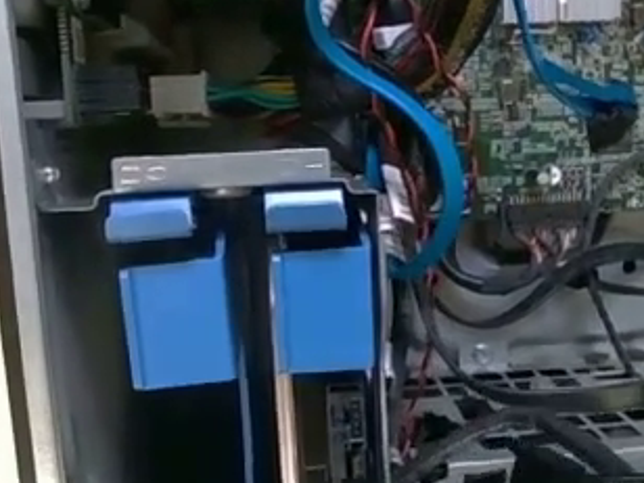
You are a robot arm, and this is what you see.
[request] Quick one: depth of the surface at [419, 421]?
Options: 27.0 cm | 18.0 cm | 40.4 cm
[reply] 27.0 cm
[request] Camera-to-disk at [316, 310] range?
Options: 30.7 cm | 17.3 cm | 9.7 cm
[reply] 17.3 cm
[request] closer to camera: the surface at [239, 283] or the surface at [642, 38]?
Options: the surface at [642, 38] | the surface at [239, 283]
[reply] the surface at [239, 283]
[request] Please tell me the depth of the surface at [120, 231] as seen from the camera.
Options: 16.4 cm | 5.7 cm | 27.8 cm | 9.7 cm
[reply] 16.4 cm
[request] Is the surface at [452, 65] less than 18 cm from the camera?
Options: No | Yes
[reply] No
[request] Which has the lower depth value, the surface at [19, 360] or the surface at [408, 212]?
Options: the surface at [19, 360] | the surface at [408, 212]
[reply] the surface at [19, 360]
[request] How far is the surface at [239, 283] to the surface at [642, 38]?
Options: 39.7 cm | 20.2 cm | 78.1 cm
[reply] 20.2 cm
